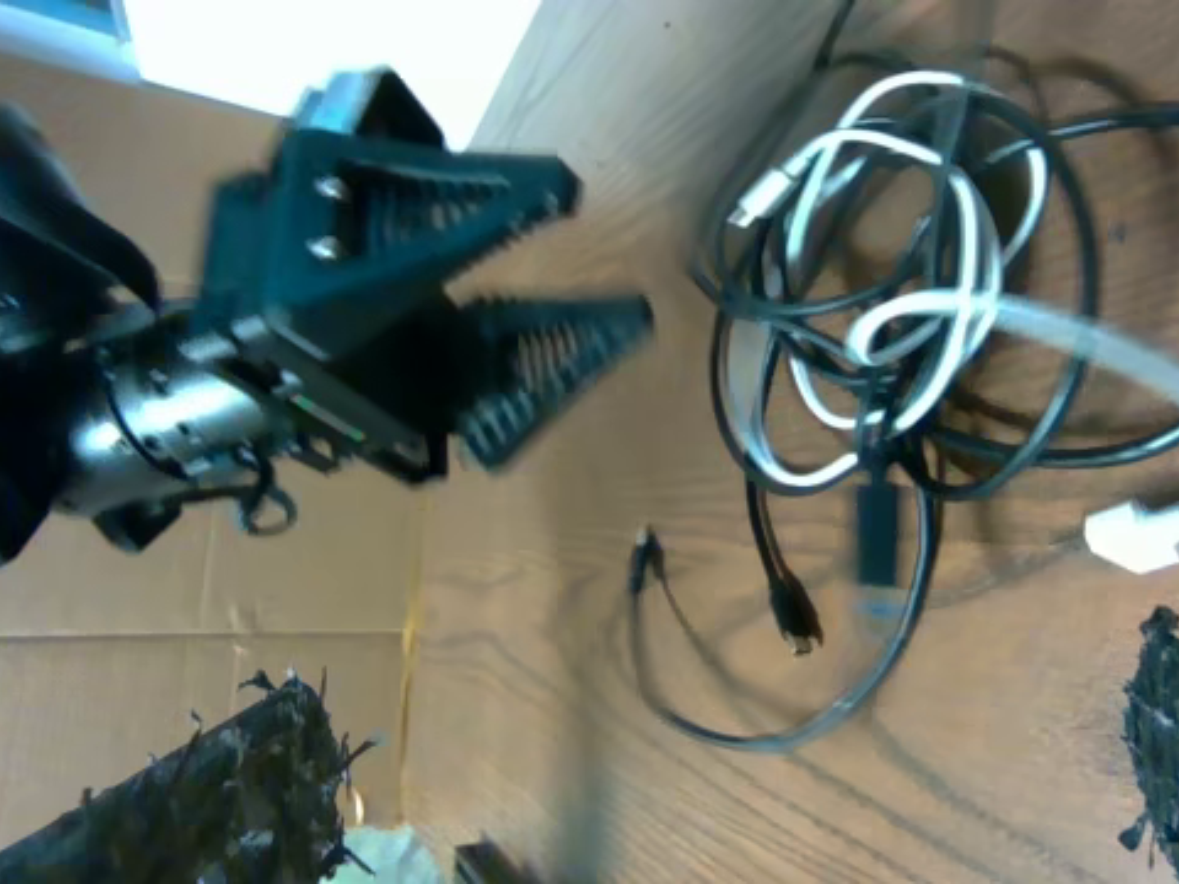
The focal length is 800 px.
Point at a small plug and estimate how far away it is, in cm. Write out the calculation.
Location: (794, 612)
Endpoints: (781, 580), (809, 651)
Size in pixels = sqrt((809 - 781)^2 + (651 - 580)^2) = 76 px
Actual size ≈ 2.7 cm
Depth = focal length * actual size / size in pixels = 800 * 2.7 / 76 = 28.4 cm
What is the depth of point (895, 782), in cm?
23.5
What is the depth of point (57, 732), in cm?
76.3
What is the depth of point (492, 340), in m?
0.278
